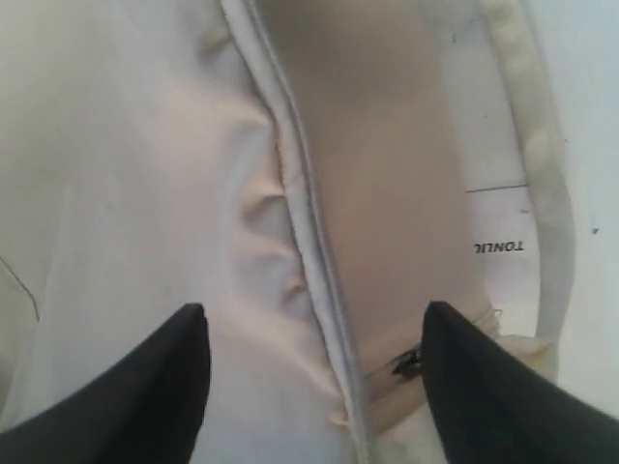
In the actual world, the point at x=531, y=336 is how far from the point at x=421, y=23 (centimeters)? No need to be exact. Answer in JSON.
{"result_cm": 19}
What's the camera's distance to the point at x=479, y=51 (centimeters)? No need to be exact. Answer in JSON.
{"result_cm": 26}
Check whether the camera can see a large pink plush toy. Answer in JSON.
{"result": false}
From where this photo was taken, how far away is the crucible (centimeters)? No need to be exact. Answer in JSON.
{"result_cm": null}
